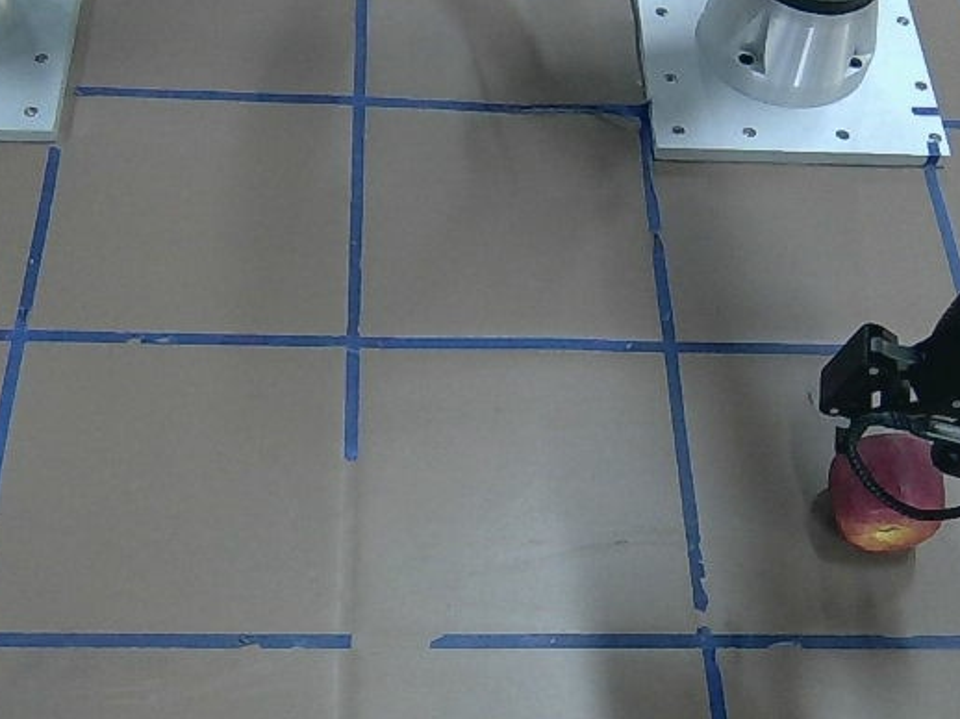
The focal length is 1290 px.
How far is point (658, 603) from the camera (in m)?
0.87
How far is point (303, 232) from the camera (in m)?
1.02
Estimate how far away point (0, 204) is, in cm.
102.6
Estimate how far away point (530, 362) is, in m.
0.97
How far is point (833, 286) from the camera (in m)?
1.02
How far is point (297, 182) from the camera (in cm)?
103.8
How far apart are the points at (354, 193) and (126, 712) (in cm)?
44.9
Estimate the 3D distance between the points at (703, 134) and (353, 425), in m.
0.40
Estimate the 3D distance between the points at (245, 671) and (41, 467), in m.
0.21
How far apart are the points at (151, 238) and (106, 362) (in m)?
0.12
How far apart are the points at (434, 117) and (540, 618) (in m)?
0.46
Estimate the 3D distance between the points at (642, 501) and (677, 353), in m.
0.13
